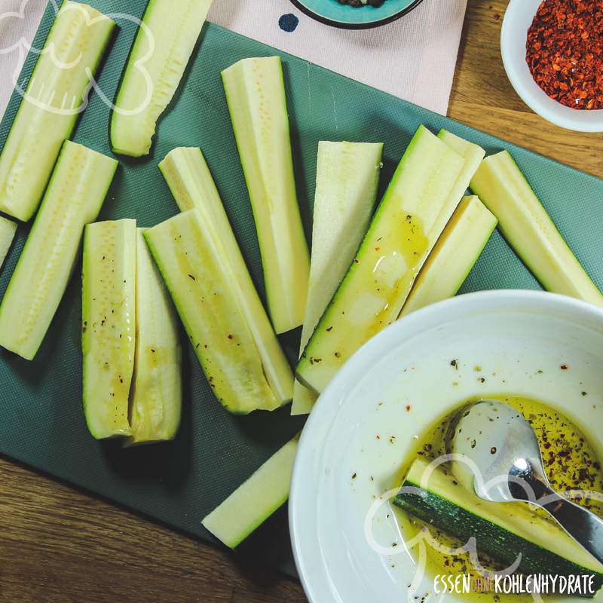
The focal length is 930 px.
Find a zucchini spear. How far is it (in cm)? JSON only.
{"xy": [271, 183], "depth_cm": 38.2}
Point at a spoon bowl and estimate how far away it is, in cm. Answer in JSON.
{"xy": [492, 448], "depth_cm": 34.5}
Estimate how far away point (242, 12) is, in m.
0.406
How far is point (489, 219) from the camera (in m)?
0.374
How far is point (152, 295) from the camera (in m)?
0.387
